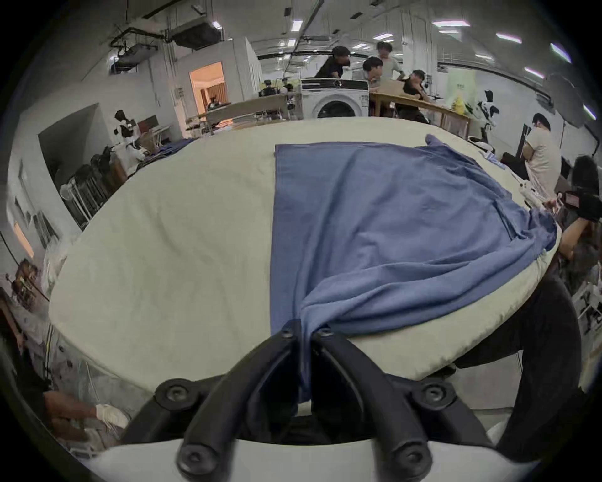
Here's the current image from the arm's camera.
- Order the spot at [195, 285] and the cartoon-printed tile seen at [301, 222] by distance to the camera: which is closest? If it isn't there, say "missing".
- missing
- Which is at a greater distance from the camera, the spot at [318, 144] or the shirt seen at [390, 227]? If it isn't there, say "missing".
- the spot at [318, 144]
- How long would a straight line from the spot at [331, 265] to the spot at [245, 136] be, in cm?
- 75.4 cm
